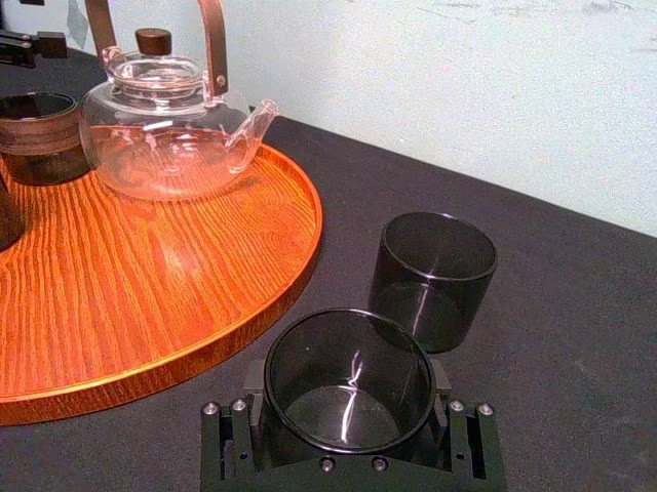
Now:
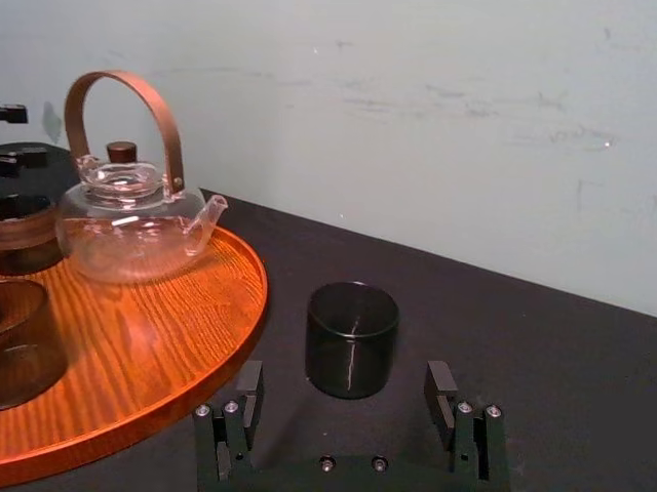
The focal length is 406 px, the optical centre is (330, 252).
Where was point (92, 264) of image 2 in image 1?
[122, 178]
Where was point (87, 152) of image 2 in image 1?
[113, 42]
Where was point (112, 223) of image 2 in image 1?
[143, 129]
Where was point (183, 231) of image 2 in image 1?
[225, 143]
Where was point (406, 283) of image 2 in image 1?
[480, 221]
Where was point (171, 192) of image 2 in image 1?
[213, 94]
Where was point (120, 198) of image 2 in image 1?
[152, 97]
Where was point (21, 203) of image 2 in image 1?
[40, 102]
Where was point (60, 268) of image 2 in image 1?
[86, 180]
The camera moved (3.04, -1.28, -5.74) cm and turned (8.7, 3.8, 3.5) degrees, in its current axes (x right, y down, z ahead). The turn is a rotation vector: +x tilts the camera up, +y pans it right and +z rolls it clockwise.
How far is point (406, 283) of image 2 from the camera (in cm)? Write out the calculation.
Same point in image 1: (480, 221)
Lens distortion: small
With the camera's turn undone = (480, 221) rotated by (-8.7, -3.8, -3.5) degrees = (450, 275)
Parallax in x = 450 - 406 = 44 px
Pixels from centre = 450 - 330 = 120 px
Depth = (focal length · move right - pixels from centre · move ahead) / parallax = (406 · 3.04 - 120 · (-5.74)) / 44 = (1234.24 - (-688.8)) / 44 = 1923.04 / 44 = 43.7 cm
